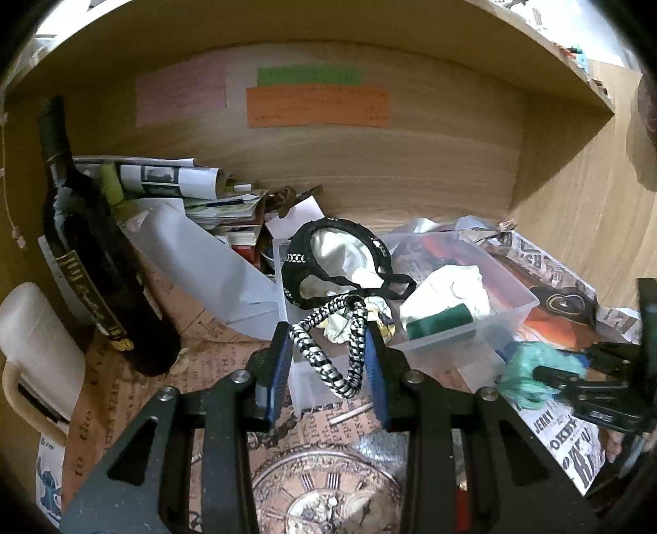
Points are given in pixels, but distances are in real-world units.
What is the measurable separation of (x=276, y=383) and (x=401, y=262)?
324 millimetres

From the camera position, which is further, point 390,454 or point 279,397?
point 390,454

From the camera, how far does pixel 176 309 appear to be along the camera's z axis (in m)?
0.218

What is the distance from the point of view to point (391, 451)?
14.2 cm

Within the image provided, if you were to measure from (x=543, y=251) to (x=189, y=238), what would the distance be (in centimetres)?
57.7

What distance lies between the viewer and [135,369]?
199 mm

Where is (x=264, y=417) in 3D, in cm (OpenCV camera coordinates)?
(-2.0, 4.7, 6.7)

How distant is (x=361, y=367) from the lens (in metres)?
0.118

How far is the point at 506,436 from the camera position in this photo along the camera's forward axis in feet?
0.157

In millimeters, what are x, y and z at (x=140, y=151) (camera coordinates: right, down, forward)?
(-283, -171, 272)

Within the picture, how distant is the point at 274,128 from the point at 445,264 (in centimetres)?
31.9

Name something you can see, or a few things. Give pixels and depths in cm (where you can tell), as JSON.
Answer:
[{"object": "sock", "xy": [530, 370]}, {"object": "green spool", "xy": [439, 325], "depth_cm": 20.4}, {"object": "white mug", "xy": [37, 353]}, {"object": "black-and-white braided cord", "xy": [329, 362]}, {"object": "clear plastic bin", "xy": [505, 316]}, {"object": "white cloth", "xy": [451, 288], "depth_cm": 24.7}]

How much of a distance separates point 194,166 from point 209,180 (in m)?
0.022

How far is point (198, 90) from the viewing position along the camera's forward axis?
9.86 inches

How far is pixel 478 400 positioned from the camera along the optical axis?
2.45 inches

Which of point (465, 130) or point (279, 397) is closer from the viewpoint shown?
point (279, 397)

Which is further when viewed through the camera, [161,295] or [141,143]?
[141,143]

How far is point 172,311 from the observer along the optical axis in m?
0.222
